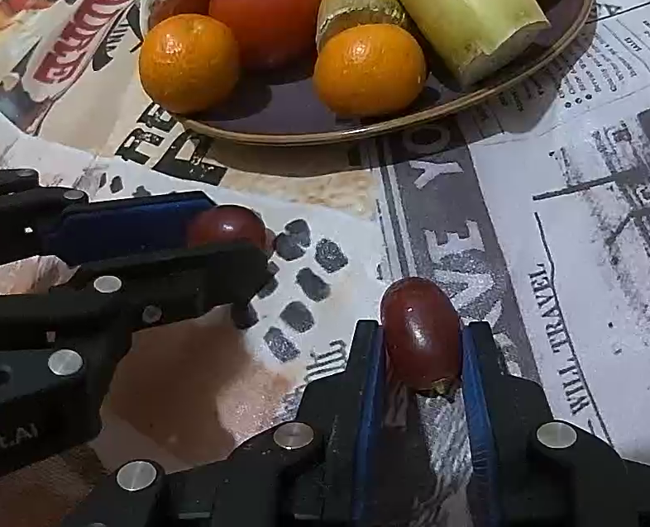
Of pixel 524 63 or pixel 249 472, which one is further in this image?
pixel 524 63

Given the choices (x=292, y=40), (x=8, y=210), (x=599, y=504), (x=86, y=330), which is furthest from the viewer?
(x=292, y=40)

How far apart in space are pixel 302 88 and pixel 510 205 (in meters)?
0.094

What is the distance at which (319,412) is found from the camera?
0.090 m

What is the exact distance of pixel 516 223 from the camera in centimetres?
13.7

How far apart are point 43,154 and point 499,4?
241mm

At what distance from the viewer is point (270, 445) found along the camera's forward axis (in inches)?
3.21

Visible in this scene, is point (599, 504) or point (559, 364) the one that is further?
point (559, 364)

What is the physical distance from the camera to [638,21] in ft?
0.502

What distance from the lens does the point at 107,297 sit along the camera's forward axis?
106 millimetres

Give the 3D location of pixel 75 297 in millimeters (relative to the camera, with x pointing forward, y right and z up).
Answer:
(104, -56, -9)

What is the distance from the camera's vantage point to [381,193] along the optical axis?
0.152m

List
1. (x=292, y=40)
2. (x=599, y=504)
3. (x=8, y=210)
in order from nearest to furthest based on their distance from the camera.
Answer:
(x=599, y=504)
(x=8, y=210)
(x=292, y=40)

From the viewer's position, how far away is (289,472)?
7.7 cm

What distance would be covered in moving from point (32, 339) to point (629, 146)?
169mm

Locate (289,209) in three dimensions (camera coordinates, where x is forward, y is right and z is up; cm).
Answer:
(16.2, -1.2, 1.7)

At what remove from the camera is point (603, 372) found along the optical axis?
0.110 metres

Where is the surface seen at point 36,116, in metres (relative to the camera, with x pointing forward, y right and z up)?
(0.282, -0.189, 0.086)

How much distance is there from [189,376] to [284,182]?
71 mm

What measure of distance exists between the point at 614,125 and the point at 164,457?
6.63 inches

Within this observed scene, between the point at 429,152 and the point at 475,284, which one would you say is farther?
the point at 429,152

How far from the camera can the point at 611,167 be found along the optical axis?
13.5cm

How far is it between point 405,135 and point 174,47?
0.278 ft
